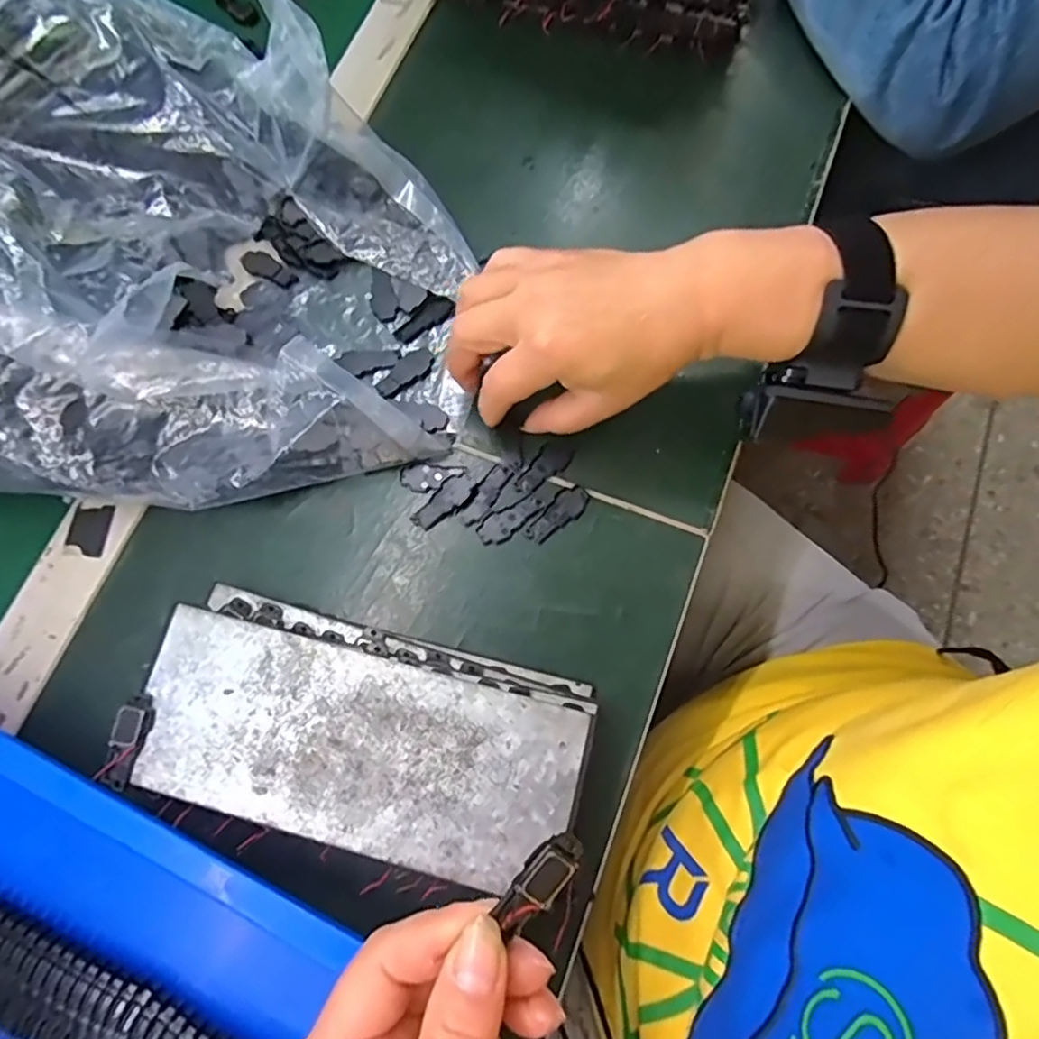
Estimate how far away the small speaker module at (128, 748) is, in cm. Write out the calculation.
Opposite edges: (144, 694), (107, 787)
Actual span: about 4.4 cm
Span in pixels = sqrt((144 - 107)^2 + (787 - 694)^2) = 100 px
Focal length: about 630 px
Depth = focal length * actual span / span in pixels = 630 * 4.4 / 100 = 27.7 cm
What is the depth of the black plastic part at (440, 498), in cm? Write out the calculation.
Opposite edges: (420, 527), (470, 476)
Actual span: about 3.9 cm
Span in pixels = sqrt((470 - 420)^2 + (527 - 476)^2) = 71 px
Depth = focal length * actual span / span in pixels = 630 * 3.9 / 71 = 34.6 cm
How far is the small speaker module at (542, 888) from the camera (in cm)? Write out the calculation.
Opposite edges: (579, 841), (502, 940)
Actual span: about 3.8 cm
Span in pixels = sqrt((579 - 502)^2 + (940 - 841)^2) = 125 px
Depth = focal length * actual span / span in pixels = 630 * 3.8 / 125 = 19.2 cm
